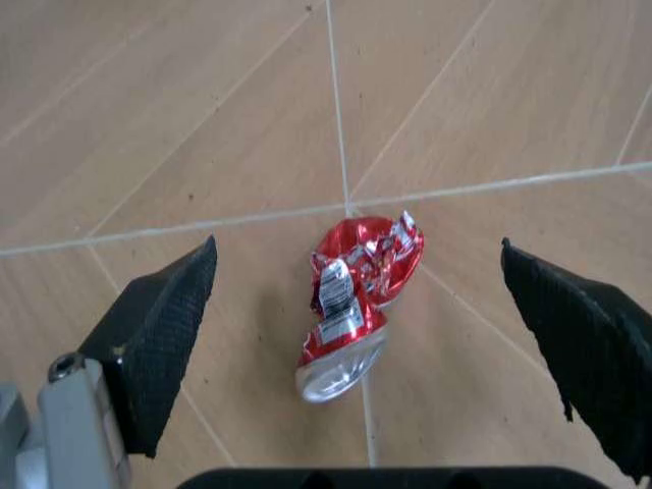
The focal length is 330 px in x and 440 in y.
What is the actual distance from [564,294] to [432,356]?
122mm

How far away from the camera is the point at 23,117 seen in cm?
32.0

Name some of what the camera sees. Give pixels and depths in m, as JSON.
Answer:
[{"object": "crushed red wrapper", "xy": [357, 300], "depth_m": 0.184}]

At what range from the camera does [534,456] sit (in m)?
0.18

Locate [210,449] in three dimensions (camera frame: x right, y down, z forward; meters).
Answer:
(-0.068, 0.092, 0.196)

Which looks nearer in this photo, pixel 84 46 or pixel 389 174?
pixel 389 174

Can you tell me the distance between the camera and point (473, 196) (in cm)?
24.5

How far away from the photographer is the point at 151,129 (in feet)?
0.98

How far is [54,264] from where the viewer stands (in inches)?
10.01

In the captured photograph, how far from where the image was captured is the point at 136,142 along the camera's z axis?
29.5cm

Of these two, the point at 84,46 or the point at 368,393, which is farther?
the point at 84,46

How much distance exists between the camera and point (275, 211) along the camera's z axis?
25.5cm

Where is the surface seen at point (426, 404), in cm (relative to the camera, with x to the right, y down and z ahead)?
(6.1, 7.1, 19.5)

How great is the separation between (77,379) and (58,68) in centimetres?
39.8

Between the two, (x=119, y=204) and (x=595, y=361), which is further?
(x=119, y=204)

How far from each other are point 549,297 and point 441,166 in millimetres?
172

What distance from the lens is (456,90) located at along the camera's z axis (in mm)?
285

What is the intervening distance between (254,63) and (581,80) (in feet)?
0.96
